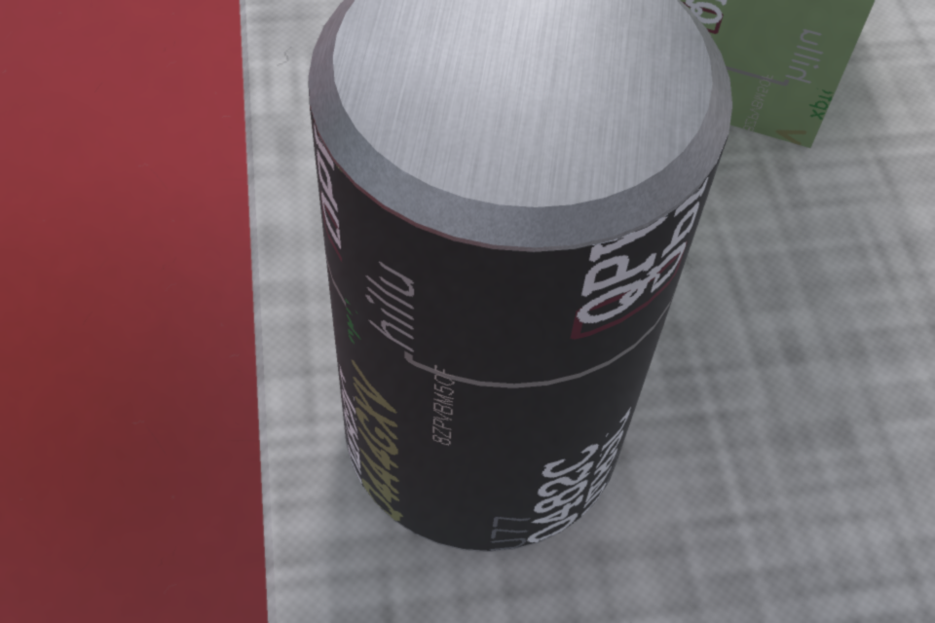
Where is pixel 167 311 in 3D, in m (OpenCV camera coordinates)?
(-0.300, 0.000, 1.132)

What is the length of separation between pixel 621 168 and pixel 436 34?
0.123 ft

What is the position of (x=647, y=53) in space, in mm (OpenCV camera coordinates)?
(28, -40, 175)

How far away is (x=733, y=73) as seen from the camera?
317 millimetres

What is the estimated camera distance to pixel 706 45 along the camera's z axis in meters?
0.177

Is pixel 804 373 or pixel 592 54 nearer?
pixel 592 54

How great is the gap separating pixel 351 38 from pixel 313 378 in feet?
0.405

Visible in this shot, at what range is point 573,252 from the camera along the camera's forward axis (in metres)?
0.160

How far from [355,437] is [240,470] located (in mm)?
826

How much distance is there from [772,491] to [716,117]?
0.127 m

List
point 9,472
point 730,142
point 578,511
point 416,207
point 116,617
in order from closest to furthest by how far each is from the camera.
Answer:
point 416,207 < point 578,511 < point 730,142 < point 116,617 < point 9,472

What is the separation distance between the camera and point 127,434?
41.55 inches

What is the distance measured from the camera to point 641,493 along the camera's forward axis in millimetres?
267

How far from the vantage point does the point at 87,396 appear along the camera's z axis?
1.076m

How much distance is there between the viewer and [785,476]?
0.271m

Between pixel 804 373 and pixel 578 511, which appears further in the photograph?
pixel 804 373

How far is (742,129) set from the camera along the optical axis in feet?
1.092

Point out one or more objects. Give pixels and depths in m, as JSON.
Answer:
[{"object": "can", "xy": [505, 242], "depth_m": 0.158}]
